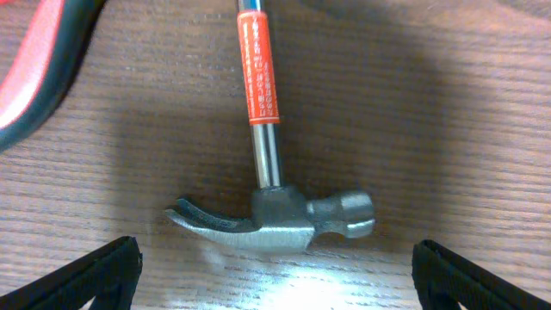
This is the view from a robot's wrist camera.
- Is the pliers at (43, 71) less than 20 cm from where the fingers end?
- yep
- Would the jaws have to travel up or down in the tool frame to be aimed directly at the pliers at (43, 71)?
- up
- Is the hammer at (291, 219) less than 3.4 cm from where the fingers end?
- yep
